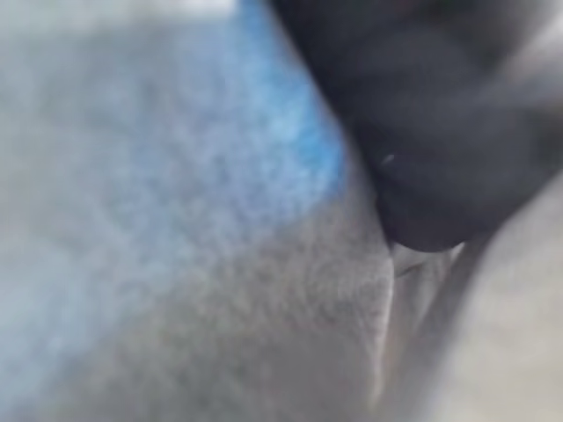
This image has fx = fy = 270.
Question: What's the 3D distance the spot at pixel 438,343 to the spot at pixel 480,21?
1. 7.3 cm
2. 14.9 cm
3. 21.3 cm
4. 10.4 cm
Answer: 1. 7.3 cm

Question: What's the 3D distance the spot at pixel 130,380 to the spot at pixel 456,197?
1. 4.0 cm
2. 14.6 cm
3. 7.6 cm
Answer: 3. 7.6 cm

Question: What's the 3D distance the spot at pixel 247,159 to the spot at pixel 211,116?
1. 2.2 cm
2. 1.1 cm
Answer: 2. 1.1 cm

